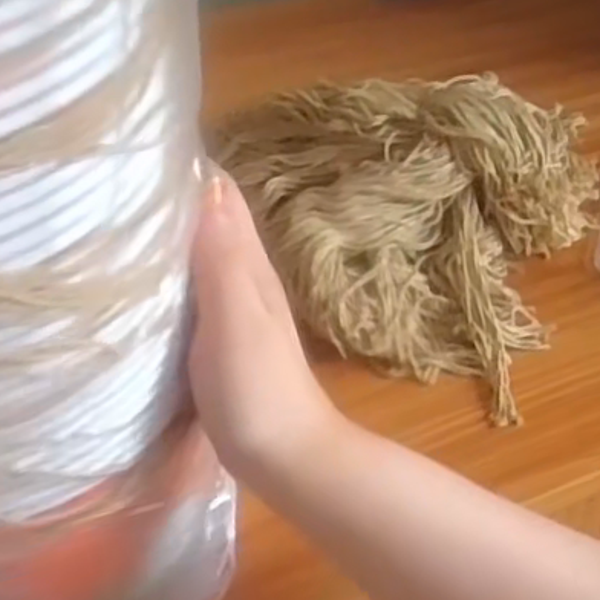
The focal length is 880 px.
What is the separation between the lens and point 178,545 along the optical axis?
17.83 inches

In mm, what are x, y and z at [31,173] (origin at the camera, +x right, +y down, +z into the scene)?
(-72, -36, 256)

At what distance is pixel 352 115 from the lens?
0.56 meters

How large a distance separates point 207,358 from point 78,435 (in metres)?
0.05

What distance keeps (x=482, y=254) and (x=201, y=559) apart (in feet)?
0.83

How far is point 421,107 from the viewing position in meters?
0.56

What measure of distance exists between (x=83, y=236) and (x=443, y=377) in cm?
30.9

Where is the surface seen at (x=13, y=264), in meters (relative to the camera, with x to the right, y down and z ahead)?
(-0.080, -0.012, 0.270)

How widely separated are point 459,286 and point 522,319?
0.05 meters

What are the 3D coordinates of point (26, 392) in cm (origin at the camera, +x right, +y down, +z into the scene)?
(-8.6, 2.8, 30.7)

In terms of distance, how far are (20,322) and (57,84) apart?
0.08 metres

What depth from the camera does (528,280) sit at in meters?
0.59

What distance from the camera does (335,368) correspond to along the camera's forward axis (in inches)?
21.79

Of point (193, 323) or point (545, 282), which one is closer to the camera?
point (193, 323)

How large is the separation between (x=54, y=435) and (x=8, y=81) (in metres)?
0.14

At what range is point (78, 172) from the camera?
26.8 cm

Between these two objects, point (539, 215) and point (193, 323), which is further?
point (539, 215)

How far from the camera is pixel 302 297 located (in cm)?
53.3

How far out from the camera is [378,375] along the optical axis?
1.801ft

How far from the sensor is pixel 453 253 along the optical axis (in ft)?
1.85
